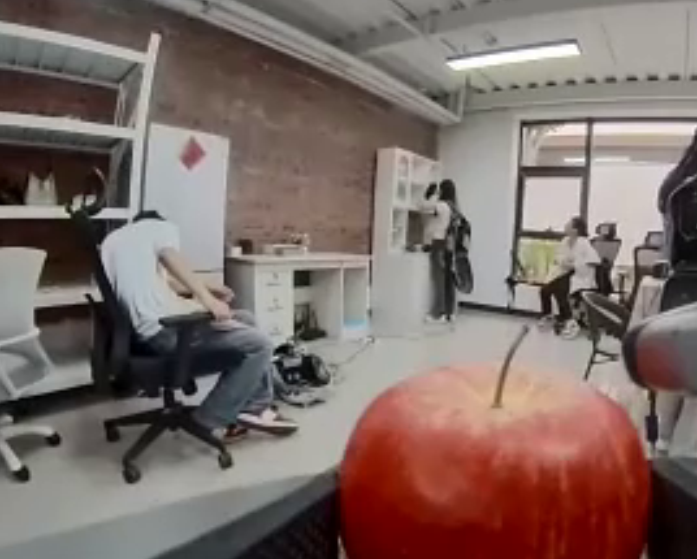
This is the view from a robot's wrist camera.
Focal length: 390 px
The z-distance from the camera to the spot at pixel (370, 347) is 9.8 ft.
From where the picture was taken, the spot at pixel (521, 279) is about 13.4 ft away.
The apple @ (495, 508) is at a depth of 0.3 ft.
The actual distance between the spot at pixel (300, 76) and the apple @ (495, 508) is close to 11.8 ft.
